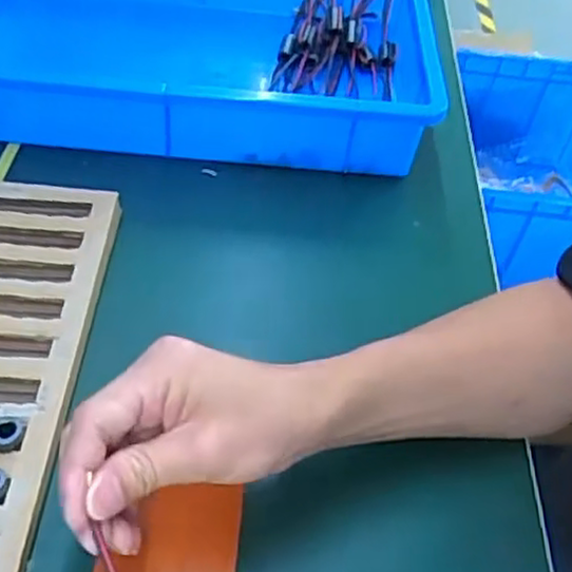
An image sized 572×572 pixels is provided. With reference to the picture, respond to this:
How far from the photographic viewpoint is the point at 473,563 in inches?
16.78

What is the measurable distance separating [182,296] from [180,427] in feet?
0.769

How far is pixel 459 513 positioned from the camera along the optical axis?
1.443ft

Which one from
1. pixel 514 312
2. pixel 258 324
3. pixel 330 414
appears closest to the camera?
pixel 330 414

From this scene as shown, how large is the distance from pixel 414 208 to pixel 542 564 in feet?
0.925

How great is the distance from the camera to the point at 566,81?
4.360ft

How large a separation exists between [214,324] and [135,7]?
37.3 cm

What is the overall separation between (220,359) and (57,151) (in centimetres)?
33.0

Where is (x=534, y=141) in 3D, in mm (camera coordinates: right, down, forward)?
(468, -275, 1409)

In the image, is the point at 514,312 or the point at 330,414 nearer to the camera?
the point at 330,414

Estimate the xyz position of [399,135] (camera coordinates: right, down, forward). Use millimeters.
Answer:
(89, -120, 583)

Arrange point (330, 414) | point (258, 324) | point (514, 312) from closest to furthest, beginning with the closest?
point (330, 414), point (514, 312), point (258, 324)

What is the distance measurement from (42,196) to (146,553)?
0.276 metres

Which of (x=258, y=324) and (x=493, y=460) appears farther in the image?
(x=258, y=324)

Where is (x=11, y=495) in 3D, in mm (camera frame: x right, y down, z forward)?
(-145, 109, 389)

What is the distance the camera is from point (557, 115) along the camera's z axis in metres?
1.378

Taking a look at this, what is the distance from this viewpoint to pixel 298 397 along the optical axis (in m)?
0.367

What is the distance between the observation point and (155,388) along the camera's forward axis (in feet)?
1.114

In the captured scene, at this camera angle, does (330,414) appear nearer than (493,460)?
Yes

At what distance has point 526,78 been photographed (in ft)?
4.332

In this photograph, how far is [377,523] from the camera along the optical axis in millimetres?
433

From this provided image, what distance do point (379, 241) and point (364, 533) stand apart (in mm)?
238

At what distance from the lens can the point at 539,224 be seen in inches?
42.73
